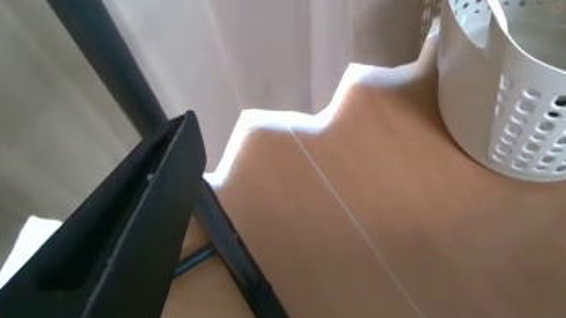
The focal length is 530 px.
How far is point (x=265, y=56) away from point (x=348, y=317)?
(1) 390 mm (2) 207 mm
Answer:
1
How far back from the lens is point (x=323, y=154)?
(1) 889 mm (2) 553 mm
Answer:
1
Looking at this photo, what's the depth of point (x=265, y=56)?
(1) 2262 mm (2) 774 mm (3) 452 mm (4) 1323 mm
Answer:
2
Distance from camera to point (x=514, y=258): does it exceed 470 mm?
(1) No (2) Yes
Answer:
2
What is the distance between the camera and point (x=139, y=101)?
(1) 683 mm (2) 350 mm
Answer:
2
What's nearer the camera in this picture, point (x=17, y=114) or point (x=348, y=317)?
(1) point (x=17, y=114) (2) point (x=348, y=317)
Answer:
1
Find the depth of point (x=253, y=273).
(1) 212 mm (2) 327 mm (3) 503 mm (4) 774 mm
Answer:
4
